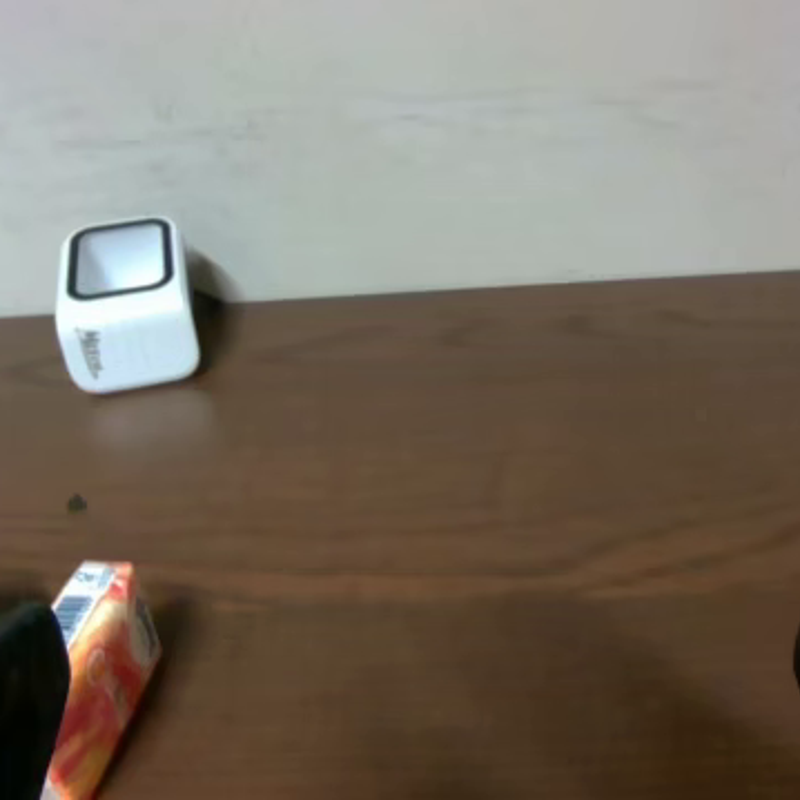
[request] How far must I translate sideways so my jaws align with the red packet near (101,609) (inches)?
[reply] left: 4.5in
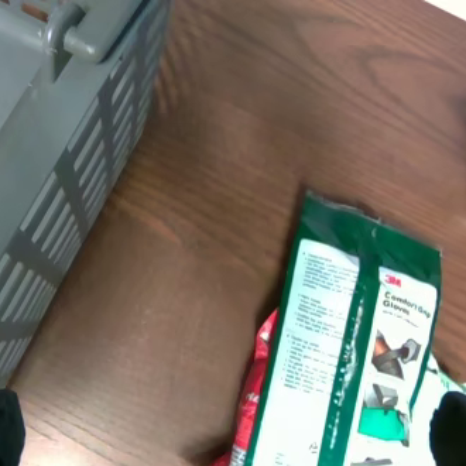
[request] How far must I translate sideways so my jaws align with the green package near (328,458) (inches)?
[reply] right: 3.0in
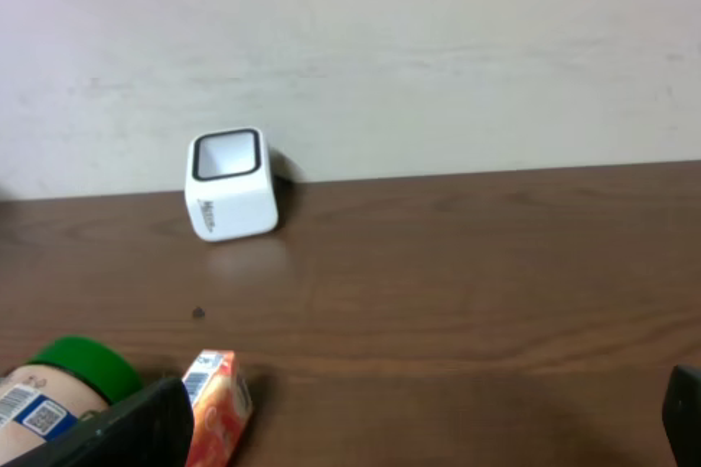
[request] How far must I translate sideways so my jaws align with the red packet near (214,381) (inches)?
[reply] left: 4.5in
